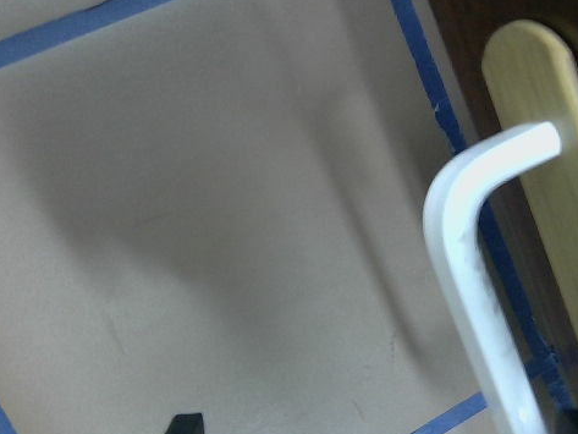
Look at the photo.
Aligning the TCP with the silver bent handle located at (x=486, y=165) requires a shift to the right.
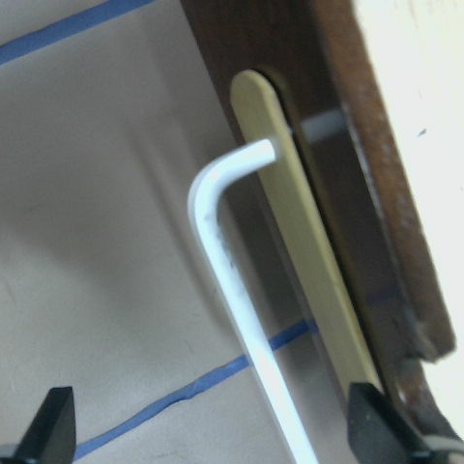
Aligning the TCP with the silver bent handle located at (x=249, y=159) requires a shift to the right.
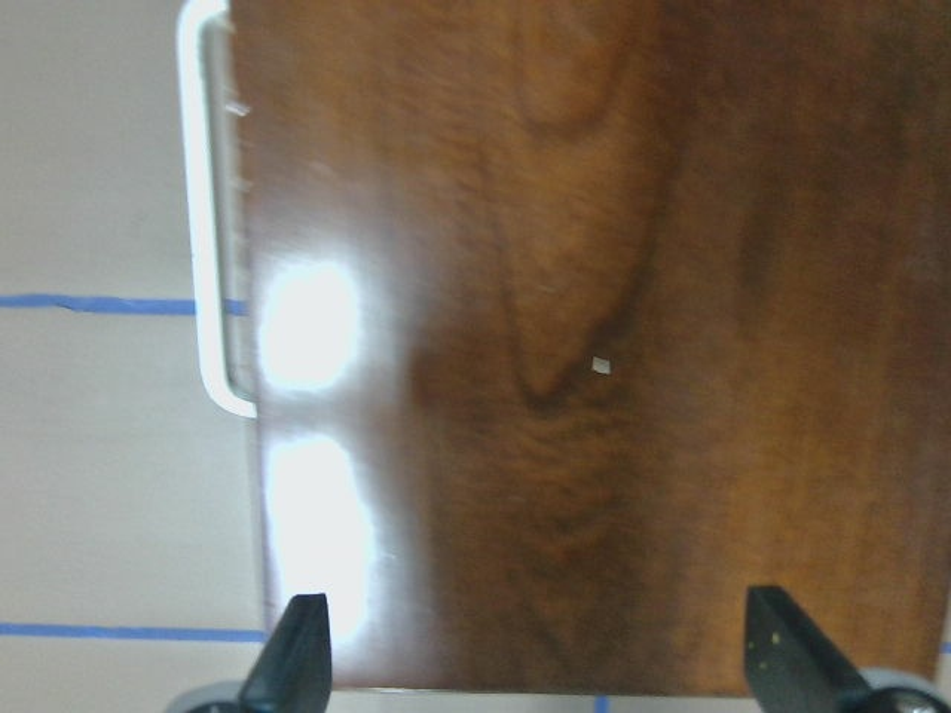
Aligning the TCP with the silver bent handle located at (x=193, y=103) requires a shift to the left.
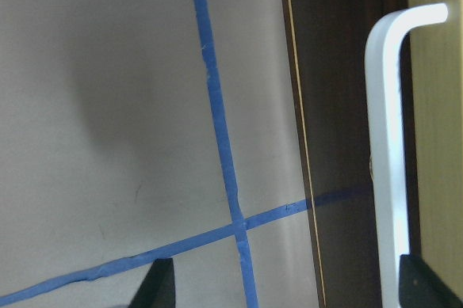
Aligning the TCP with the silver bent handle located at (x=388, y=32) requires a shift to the right.
